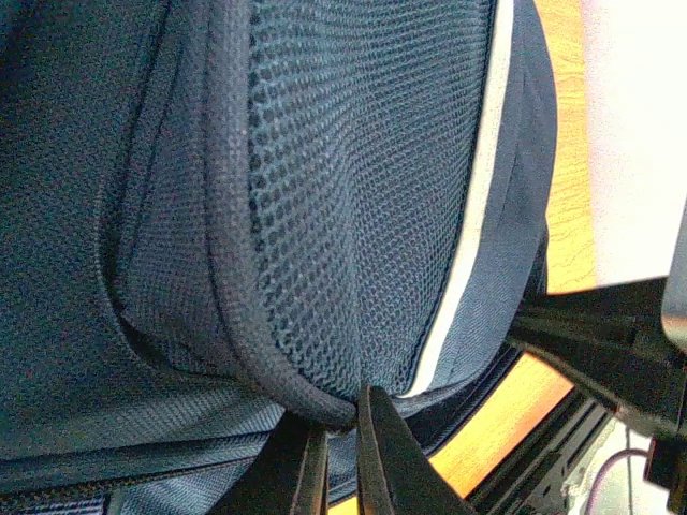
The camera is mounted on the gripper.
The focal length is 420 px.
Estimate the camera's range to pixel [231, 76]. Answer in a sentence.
In camera coordinates, pixel [231, 76] has a depth of 69 millimetres.
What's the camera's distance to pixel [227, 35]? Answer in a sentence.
Relative to the camera, pixel [227, 35] sits at a depth of 68 millimetres.
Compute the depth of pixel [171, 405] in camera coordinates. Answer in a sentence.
The scene depth at pixel [171, 405] is 114 millimetres.
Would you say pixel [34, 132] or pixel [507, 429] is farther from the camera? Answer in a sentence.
Of pixel [34, 132] and pixel [507, 429], the one with the larger depth is pixel [507, 429].
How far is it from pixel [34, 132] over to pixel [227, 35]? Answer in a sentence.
A straight line from pixel [34, 132] to pixel [227, 35] would be 66 millimetres long.
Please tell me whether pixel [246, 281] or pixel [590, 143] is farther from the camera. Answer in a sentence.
Of pixel [246, 281] and pixel [590, 143], the one sitting further away is pixel [590, 143].
